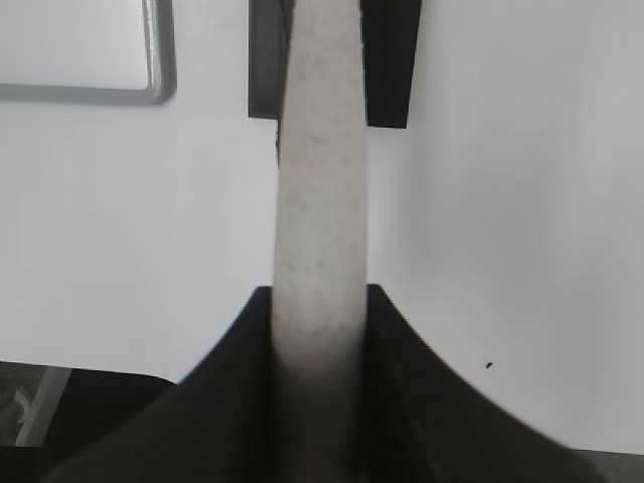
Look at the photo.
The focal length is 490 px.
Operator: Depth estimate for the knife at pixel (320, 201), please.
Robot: 3.6 inches
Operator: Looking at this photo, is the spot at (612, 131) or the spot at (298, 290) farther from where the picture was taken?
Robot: The spot at (612, 131)
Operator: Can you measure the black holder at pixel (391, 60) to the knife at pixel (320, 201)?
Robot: 6.2 inches
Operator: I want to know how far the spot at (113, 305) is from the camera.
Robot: 11.2 inches
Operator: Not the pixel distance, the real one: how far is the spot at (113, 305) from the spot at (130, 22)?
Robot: 6.0 inches
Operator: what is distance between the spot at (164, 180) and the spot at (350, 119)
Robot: 7.3 inches
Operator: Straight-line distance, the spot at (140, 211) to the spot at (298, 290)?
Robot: 7.8 inches
